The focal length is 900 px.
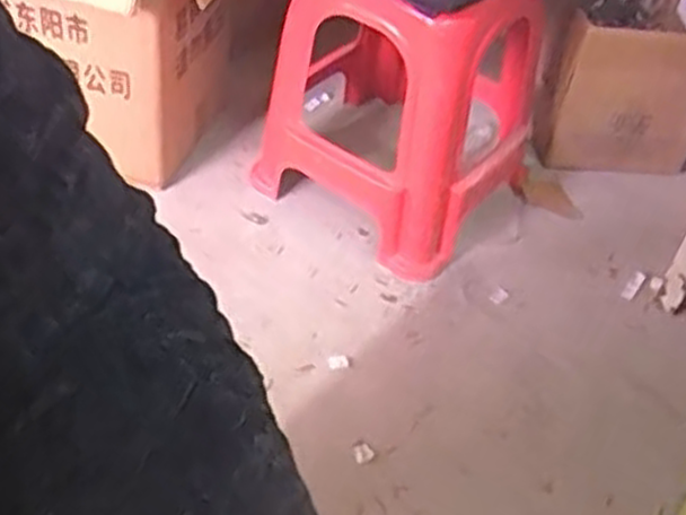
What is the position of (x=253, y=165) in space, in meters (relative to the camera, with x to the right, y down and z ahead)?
(-0.156, -0.162, 1.567)

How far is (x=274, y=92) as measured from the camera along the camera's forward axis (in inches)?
58.57

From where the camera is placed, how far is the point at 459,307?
1.425 m

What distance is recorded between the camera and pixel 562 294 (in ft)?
4.809

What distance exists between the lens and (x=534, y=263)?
1506 mm

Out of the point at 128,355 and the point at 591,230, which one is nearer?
the point at 128,355

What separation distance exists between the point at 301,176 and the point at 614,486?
2.259ft

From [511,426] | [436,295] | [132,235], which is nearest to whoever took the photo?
[132,235]

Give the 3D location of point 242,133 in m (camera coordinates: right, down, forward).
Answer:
(-0.176, -0.218, 1.565)

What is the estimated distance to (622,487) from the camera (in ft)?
3.877

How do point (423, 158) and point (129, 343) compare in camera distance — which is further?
point (423, 158)

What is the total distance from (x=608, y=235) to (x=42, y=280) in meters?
1.376

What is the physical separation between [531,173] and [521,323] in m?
0.363

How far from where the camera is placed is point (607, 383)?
131.7 centimetres

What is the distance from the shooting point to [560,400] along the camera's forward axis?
1297 mm

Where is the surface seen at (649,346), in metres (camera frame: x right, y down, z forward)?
(0.473, 0.135, 1.389)

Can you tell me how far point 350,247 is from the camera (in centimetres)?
148.8

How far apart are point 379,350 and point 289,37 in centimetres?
51.3

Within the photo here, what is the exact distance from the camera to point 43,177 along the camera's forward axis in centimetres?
25.3

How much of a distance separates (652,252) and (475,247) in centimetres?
28.9

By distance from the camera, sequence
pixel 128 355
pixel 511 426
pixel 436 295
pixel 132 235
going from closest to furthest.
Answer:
pixel 128 355
pixel 132 235
pixel 511 426
pixel 436 295

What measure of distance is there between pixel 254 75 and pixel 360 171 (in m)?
0.267

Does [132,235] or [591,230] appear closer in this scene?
[132,235]
